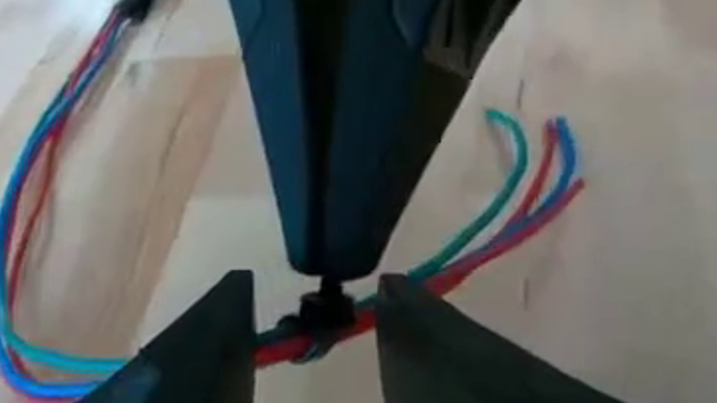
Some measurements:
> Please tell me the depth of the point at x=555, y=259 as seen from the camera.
6.4 inches.
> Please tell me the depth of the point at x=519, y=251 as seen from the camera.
6.5 inches.
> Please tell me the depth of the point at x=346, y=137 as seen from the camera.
3.5 inches.
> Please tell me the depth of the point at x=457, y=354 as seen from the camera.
3.1 inches.
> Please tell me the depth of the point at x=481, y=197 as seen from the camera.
7.0 inches.
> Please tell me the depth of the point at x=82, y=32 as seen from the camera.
10.4 inches.
